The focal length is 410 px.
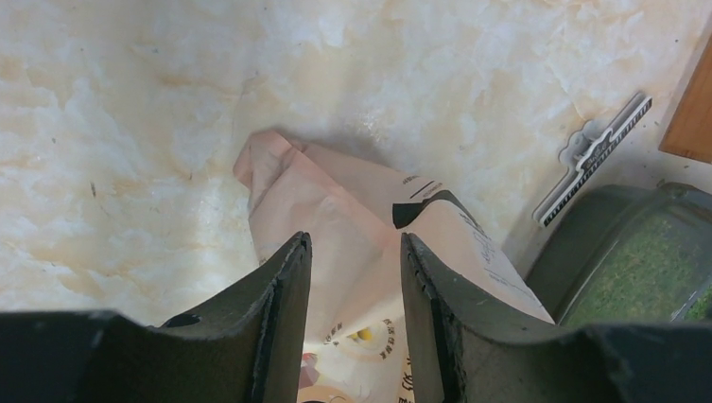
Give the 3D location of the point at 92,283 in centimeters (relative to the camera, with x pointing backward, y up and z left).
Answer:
(-26.6, -5.4, 17.3)

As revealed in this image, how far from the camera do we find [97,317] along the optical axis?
1.35 inches

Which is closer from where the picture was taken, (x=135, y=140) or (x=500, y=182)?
(x=135, y=140)

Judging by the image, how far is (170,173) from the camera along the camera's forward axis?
0.257 m

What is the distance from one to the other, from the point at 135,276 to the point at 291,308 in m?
0.221

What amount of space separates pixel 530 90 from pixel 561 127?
5.0 cm

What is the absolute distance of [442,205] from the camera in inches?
8.38

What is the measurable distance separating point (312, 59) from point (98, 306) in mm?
218

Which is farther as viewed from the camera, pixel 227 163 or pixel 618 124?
pixel 618 124

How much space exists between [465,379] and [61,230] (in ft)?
0.886

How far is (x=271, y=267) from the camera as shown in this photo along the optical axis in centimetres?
10.9

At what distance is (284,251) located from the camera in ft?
0.404

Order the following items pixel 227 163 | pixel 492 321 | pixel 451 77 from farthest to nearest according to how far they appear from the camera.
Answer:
pixel 451 77
pixel 227 163
pixel 492 321

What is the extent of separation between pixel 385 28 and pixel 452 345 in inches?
9.49

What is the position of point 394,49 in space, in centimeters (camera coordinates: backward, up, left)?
(-27.5, 10.3, -2.6)

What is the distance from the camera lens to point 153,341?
3.9 centimetres

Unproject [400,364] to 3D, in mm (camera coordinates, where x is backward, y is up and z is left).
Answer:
(-197, -78, -21)

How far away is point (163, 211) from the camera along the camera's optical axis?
264mm

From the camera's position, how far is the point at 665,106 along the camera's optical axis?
14.97 inches

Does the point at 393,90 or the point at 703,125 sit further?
the point at 703,125

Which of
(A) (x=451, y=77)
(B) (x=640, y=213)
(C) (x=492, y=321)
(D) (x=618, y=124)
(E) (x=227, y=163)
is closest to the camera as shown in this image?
(C) (x=492, y=321)

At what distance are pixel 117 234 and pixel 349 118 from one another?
0.554 feet

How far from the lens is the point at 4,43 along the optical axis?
206 mm
